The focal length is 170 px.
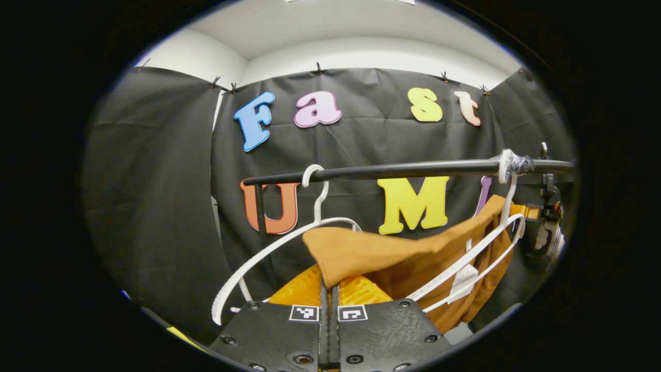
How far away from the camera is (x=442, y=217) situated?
623 mm

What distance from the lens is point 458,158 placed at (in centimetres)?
60.4

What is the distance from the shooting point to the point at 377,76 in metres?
0.634

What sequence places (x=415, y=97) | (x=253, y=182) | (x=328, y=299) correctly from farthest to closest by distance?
(x=415, y=97) > (x=253, y=182) > (x=328, y=299)

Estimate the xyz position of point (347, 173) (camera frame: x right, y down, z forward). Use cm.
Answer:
(1.6, -2.1, 19.3)

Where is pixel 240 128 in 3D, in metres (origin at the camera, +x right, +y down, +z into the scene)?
(-0.471, -0.348, 0.690)

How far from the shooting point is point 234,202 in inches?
27.14

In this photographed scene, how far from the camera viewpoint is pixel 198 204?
0.553 meters

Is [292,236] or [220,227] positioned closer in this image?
[292,236]

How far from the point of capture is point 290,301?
7.5 cm

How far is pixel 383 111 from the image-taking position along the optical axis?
25.30 inches

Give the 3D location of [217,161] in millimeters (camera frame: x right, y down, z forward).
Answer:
(-576, -154, 669)

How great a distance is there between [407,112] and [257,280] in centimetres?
120.4

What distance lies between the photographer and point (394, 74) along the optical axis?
623 mm

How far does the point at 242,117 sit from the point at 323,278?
0.880m

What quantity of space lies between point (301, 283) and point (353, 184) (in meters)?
0.568

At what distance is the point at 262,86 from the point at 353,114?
21.54 inches

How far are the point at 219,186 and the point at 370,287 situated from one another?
0.830 meters

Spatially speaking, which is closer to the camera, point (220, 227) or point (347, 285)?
point (347, 285)

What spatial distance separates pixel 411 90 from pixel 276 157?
29.44 inches

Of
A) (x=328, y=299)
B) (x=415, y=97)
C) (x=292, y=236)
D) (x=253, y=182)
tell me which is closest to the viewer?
(x=328, y=299)

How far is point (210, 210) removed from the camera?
61.4 centimetres

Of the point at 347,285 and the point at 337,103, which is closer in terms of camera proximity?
the point at 347,285
